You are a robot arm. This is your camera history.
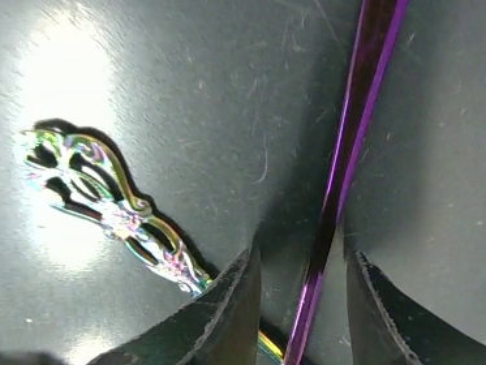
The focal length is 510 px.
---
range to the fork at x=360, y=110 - 136 millimetres
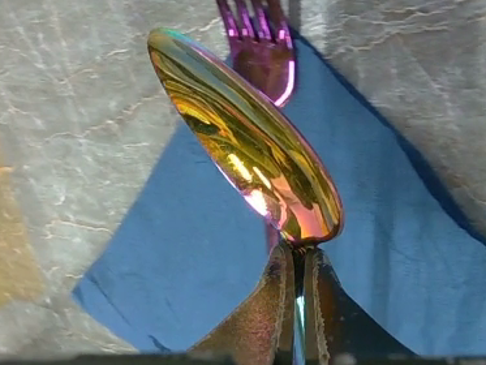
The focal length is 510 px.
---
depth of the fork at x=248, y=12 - 161 millimetres
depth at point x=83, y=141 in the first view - 144 millimetres
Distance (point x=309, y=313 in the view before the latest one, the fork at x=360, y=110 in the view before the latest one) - 68 millimetres
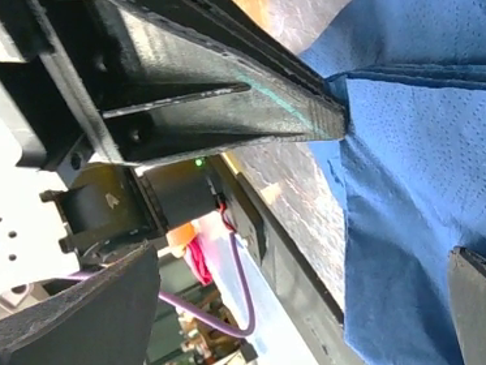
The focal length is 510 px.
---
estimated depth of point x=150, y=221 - 462 millimetres
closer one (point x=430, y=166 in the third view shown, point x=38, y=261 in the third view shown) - point x=430, y=166 in the third view shown
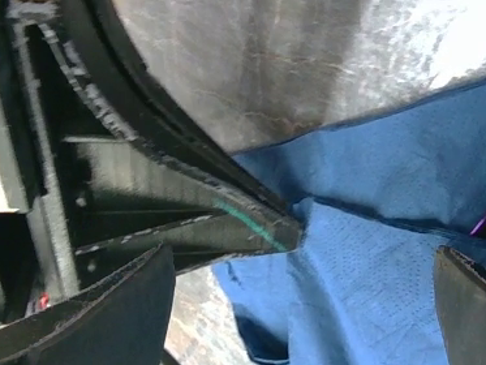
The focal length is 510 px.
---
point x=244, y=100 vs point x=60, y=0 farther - point x=244, y=100
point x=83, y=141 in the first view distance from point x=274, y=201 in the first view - 55 millimetres
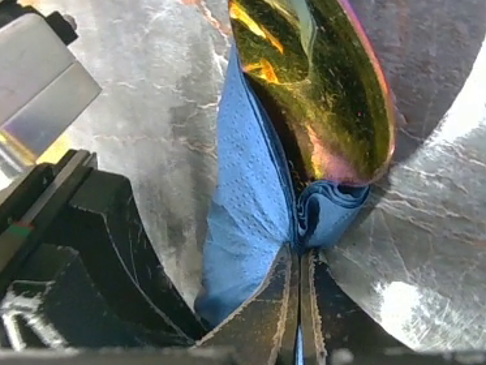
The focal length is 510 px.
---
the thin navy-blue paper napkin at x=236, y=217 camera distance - 149 millimetres
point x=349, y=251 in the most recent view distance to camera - 138 millimetres
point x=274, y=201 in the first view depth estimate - 150 millimetres
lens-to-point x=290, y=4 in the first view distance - 128 millimetres
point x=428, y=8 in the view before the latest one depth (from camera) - 129 millimetres
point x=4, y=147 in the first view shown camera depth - 150 millimetres
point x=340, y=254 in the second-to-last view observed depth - 178 millimetres
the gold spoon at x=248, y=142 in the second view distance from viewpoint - 112 millimetres
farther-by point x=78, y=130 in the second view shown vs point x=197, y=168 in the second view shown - 32 millimetres
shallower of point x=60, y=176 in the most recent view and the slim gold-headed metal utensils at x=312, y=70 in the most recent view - the slim gold-headed metal utensils at x=312, y=70 in the most recent view
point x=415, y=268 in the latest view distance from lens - 122 millimetres
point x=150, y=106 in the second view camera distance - 205 millimetres
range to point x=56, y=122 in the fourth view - 133 millimetres
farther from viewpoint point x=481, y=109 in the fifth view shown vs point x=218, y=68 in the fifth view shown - point x=218, y=68 in the fifth view shown
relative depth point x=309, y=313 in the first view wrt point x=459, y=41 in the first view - 36 millimetres
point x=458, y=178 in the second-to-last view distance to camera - 137 millimetres
